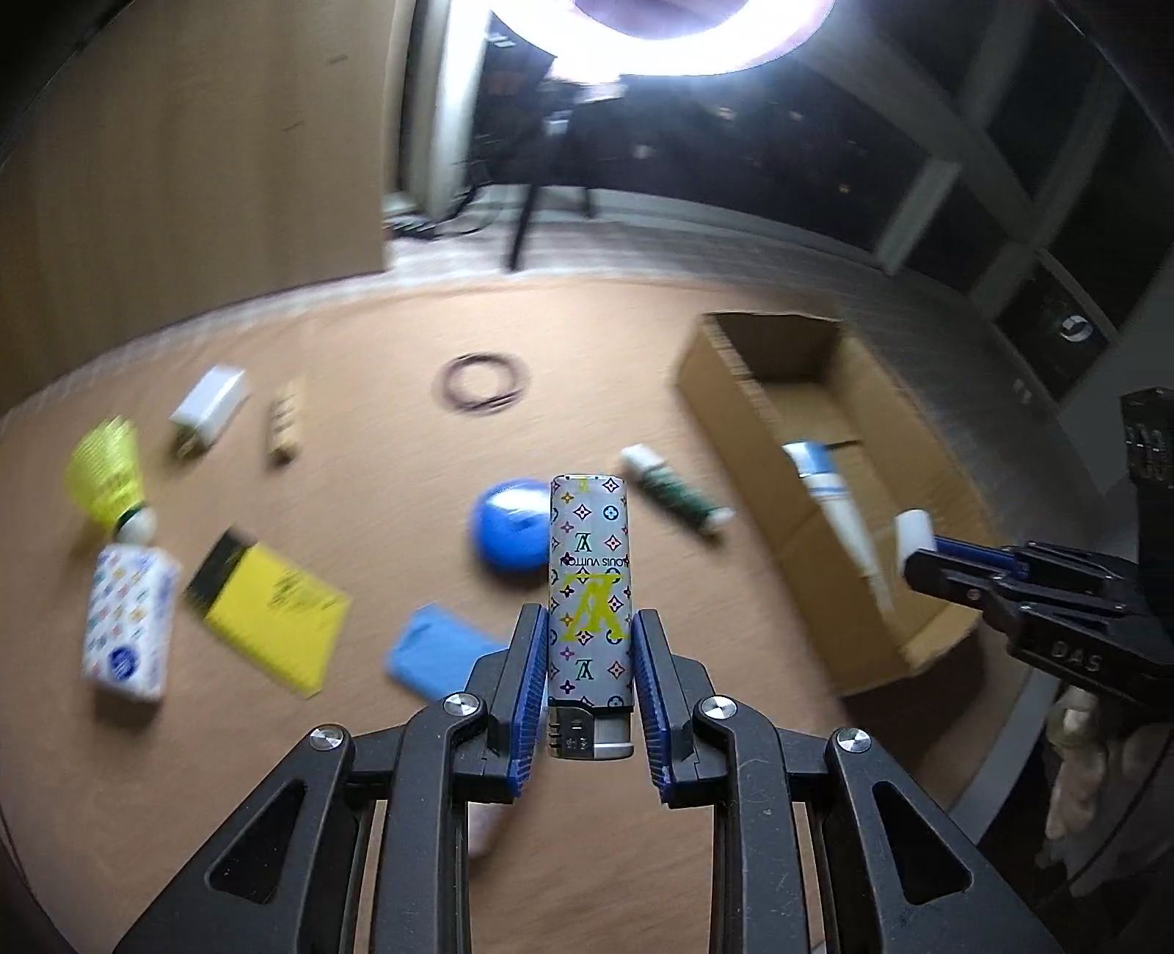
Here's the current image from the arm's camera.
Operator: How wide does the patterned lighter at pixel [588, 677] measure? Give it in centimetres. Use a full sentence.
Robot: For the patterned lighter at pixel [588, 677], the width is 2.2 cm.
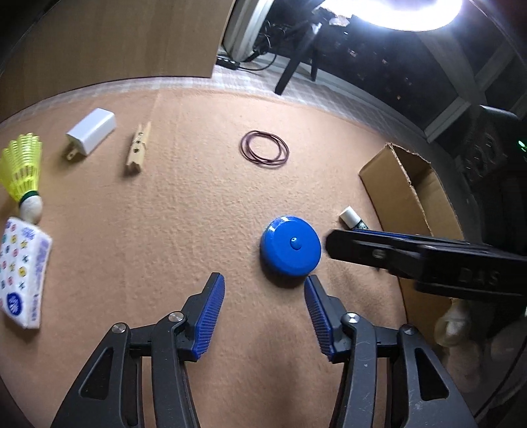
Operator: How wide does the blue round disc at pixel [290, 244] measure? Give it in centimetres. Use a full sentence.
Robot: For the blue round disc at pixel [290, 244], the width is 5.0 cm.
